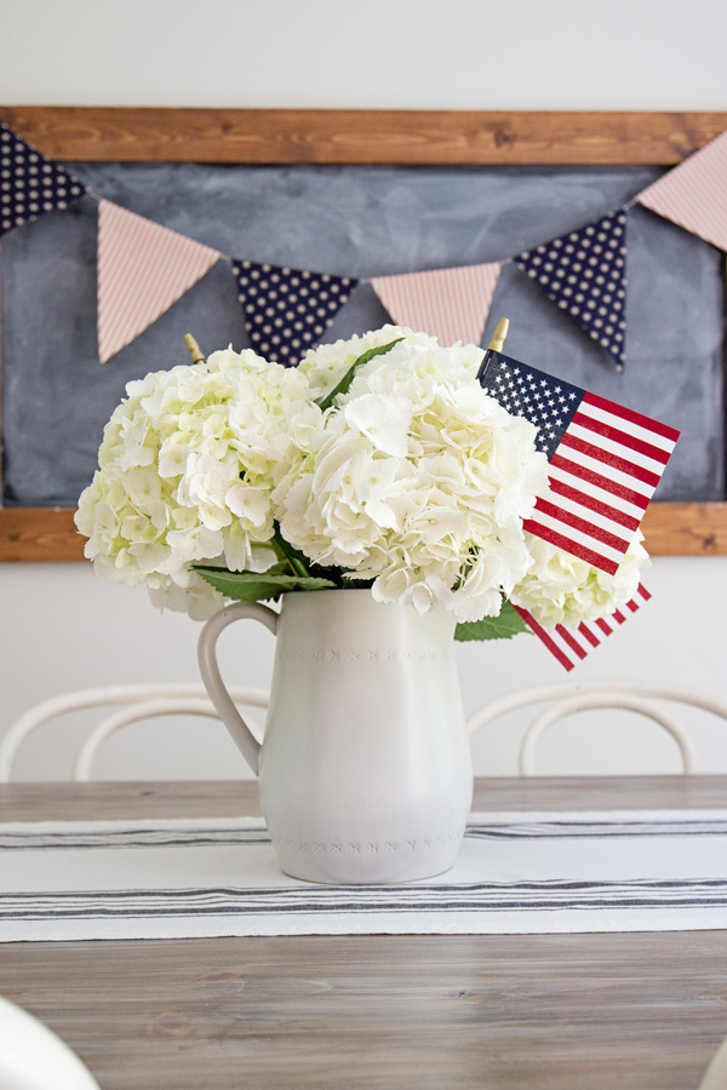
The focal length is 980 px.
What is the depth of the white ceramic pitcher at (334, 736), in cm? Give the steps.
Edges: (334, 591), (334, 884)
Real size ≈ 20.3 cm
Size in the image = 884 − 591 = 293 px
Distance = focal length × real size ÷ size in the image = 980 × 20.3 ÷ 293 = 67.9 cm
